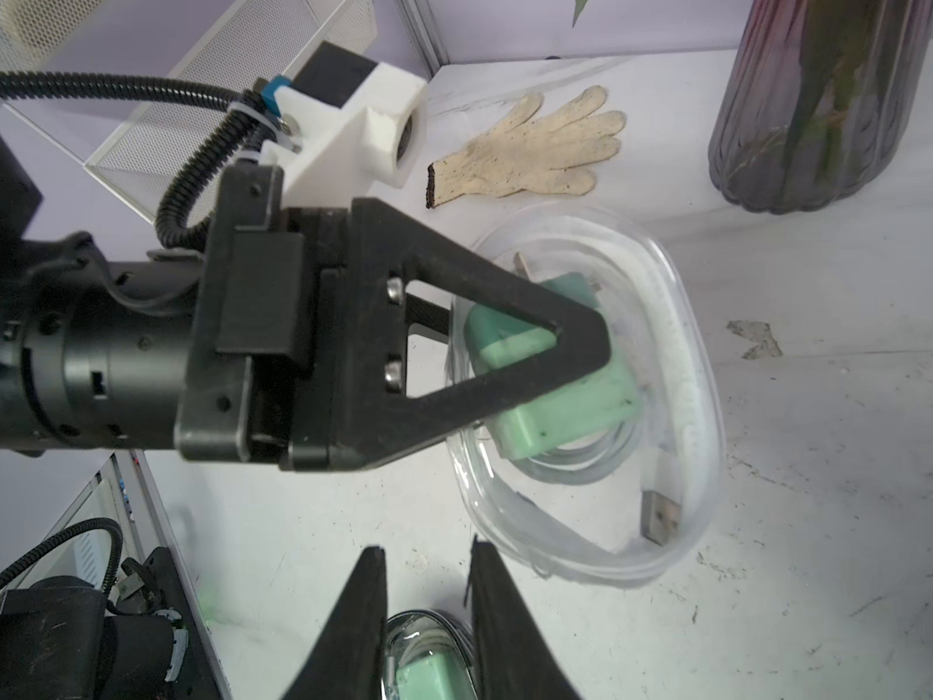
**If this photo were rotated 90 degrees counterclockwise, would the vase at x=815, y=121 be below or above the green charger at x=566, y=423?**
above

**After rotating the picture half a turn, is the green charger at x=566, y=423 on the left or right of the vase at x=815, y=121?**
right

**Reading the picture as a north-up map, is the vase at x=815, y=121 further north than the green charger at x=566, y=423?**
yes

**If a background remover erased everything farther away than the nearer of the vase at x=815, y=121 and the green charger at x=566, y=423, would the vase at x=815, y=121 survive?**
no

